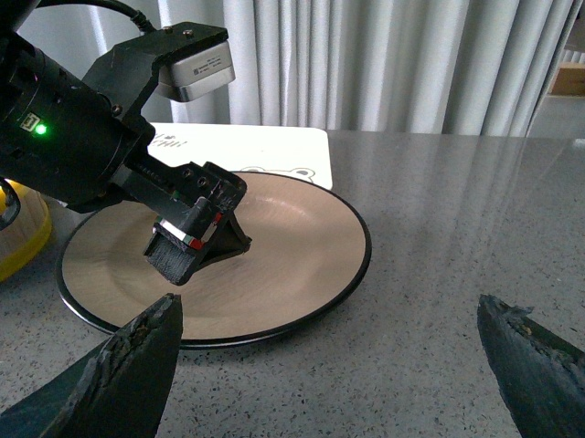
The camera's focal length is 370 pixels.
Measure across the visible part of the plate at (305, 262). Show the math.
Real span ≈ 20.9 cm
Opposite edges: (66, 303), (366, 226)
Span in pixels = √((366 − 66)² + (303 − 226)²) = 310 px
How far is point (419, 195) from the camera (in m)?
0.453
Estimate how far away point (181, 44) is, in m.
0.188
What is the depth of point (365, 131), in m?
0.693
